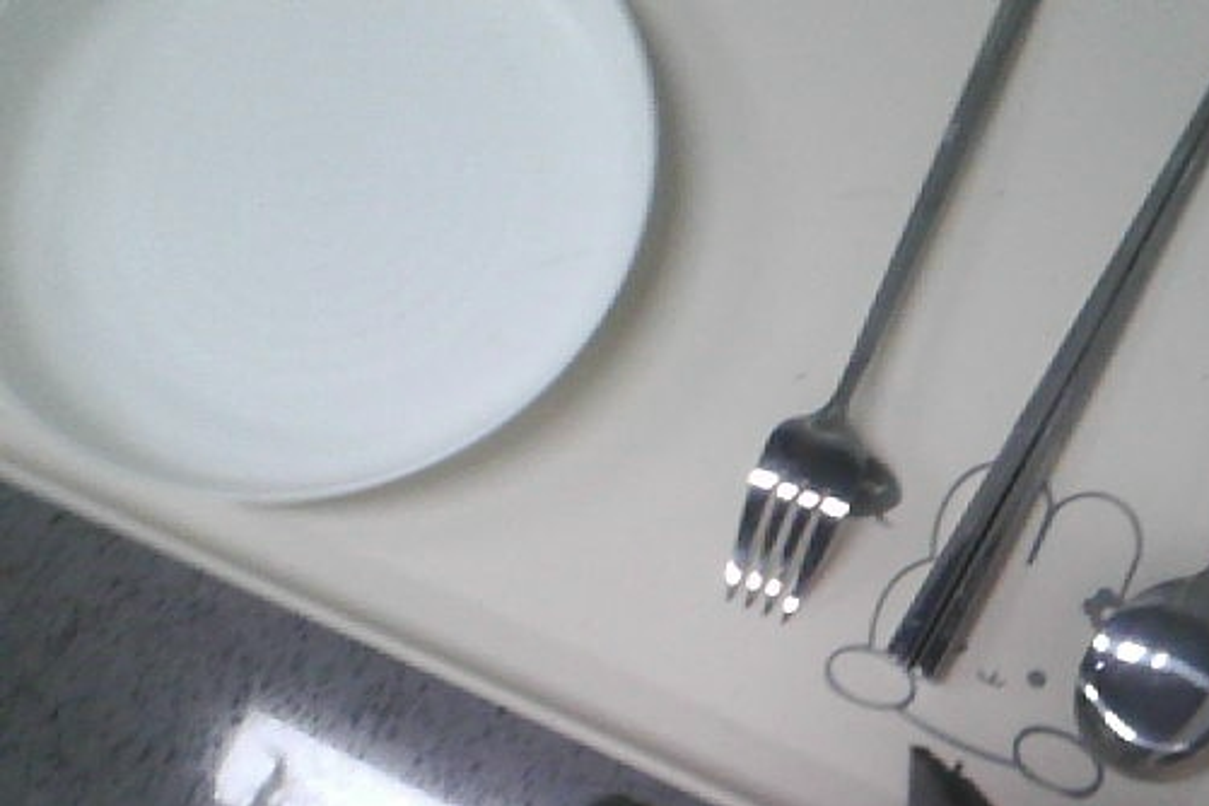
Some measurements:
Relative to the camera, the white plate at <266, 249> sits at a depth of 31.2 cm.
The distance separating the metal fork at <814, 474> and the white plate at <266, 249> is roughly 15.6 cm.
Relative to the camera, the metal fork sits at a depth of 28.8 cm.
